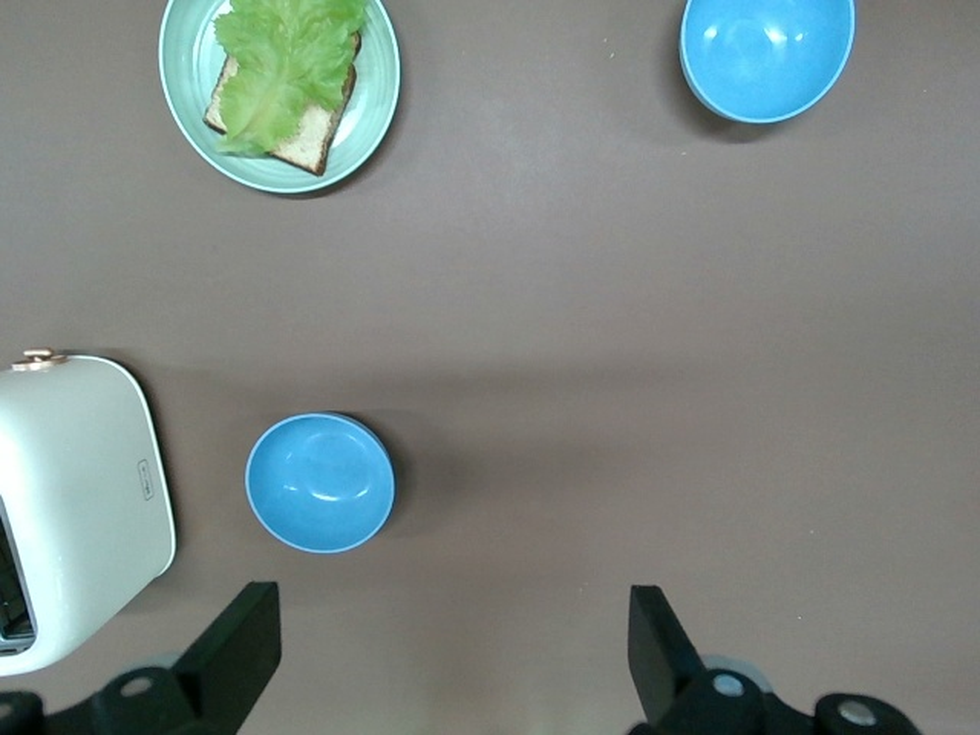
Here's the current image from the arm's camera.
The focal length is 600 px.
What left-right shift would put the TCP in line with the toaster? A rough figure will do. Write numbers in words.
left three hundred seventeen millimetres

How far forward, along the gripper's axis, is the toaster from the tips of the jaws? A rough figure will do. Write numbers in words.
three hundred millimetres

